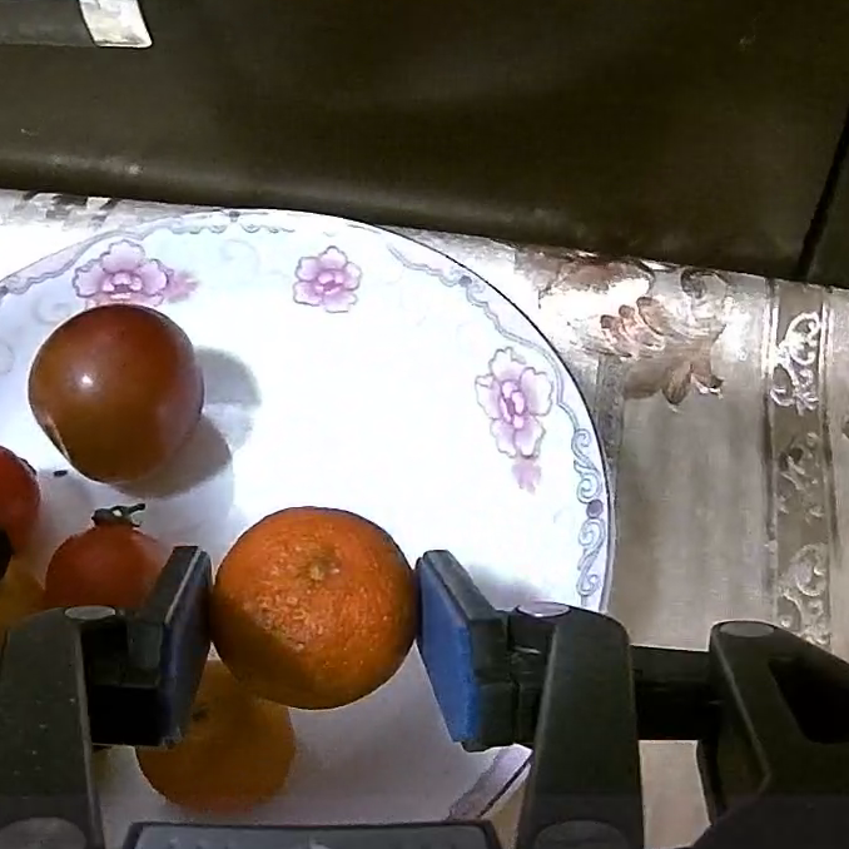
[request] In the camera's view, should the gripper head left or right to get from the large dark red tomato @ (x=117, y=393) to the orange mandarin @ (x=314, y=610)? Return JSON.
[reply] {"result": "right"}
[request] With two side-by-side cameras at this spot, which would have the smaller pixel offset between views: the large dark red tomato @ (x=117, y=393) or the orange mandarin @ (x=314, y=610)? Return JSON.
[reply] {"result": "the large dark red tomato"}
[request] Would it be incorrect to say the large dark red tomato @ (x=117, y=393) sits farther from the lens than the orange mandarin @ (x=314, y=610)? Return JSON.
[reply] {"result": "no"}
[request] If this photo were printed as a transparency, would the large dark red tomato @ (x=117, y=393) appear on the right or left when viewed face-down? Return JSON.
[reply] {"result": "right"}
